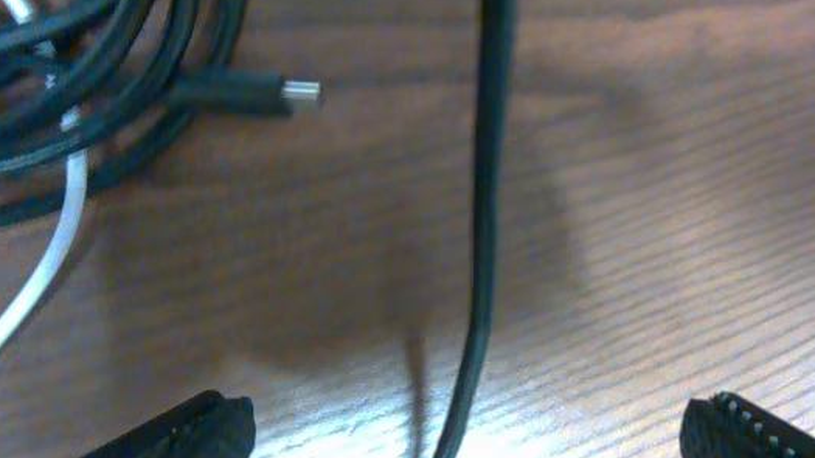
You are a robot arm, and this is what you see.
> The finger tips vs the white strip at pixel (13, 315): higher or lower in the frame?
lower
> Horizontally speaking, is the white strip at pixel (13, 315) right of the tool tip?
no
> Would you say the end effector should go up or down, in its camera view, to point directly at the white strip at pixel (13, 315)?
up
